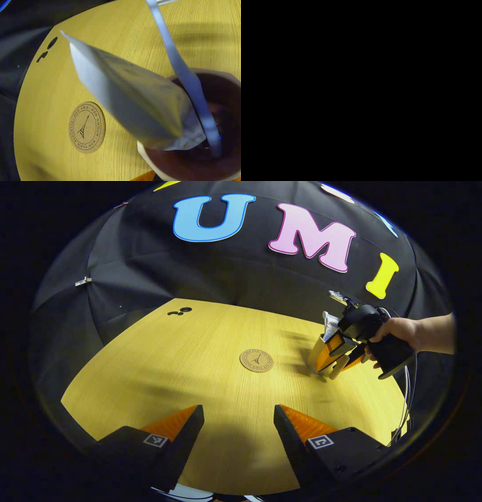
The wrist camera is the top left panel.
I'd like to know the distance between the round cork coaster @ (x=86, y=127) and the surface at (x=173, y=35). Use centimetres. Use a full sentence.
Going straight from the round cork coaster @ (x=86, y=127) to the surface at (x=173, y=35) covers 21.5cm.
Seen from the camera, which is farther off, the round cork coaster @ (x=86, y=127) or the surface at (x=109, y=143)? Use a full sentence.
When the round cork coaster @ (x=86, y=127) and the surface at (x=109, y=143) are compared by camera distance, the farther is the round cork coaster @ (x=86, y=127).
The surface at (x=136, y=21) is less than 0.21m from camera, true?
No
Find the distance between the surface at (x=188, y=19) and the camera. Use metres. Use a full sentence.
Along the camera's viewing axis, the surface at (x=188, y=19) is 0.220m out.
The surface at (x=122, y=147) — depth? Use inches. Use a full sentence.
The distance between the lens and the surface at (x=122, y=147) is 7.8in.
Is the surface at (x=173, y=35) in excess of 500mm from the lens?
No
